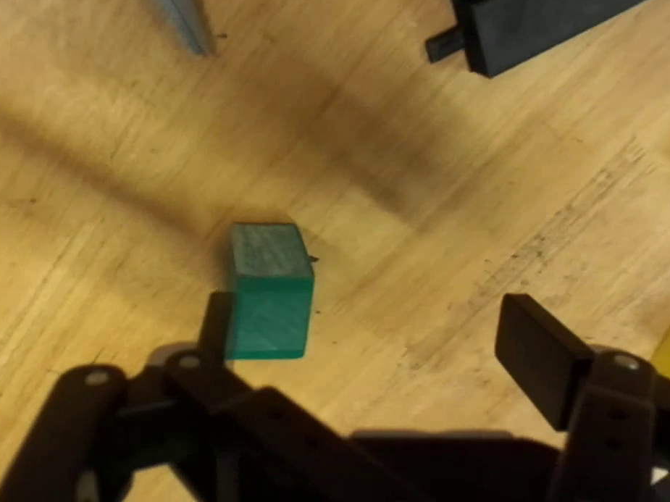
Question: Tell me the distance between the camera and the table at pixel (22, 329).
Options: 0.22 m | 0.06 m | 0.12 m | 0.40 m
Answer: 0.22 m

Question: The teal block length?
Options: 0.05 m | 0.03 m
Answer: 0.05 m

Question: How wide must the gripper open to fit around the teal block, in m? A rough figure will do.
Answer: 0.03 m

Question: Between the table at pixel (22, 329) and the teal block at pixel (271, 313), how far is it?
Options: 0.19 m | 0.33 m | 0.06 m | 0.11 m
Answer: 0.11 m

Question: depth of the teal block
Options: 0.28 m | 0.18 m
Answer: 0.18 m

